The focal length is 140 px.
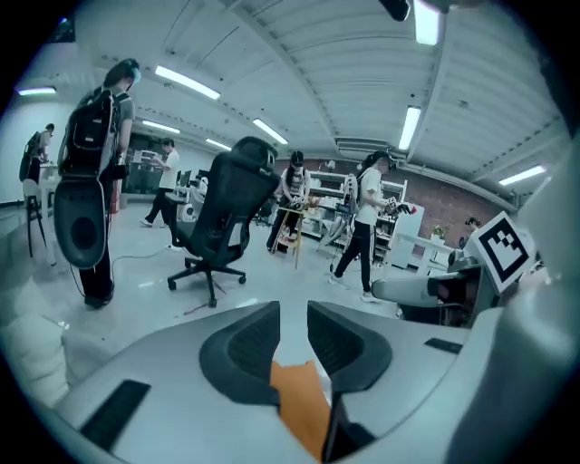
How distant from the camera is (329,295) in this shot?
1.28 m

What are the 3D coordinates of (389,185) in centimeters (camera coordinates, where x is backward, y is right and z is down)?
(-277.8, 232.0, -117.4)

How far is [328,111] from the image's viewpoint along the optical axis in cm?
221.7

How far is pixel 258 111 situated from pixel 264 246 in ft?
10.47

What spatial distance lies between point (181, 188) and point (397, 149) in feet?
18.30

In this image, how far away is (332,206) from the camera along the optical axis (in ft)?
11.20

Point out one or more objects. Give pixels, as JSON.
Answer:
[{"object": "orange pillow", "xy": [304, 409]}]

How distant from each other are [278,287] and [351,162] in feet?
12.61

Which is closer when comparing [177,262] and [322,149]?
[177,262]

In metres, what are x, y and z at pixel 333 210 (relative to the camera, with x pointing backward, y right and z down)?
(-3.429, 1.078, -0.610)

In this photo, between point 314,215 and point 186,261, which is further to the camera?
point 314,215

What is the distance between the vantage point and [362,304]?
1219 mm

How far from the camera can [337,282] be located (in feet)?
5.12

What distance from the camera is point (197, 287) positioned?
0.94 meters

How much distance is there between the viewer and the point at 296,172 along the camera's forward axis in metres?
1.88

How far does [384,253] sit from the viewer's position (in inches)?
108.54

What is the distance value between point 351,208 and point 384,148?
2.69 meters

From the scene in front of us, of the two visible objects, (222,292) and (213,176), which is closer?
(213,176)
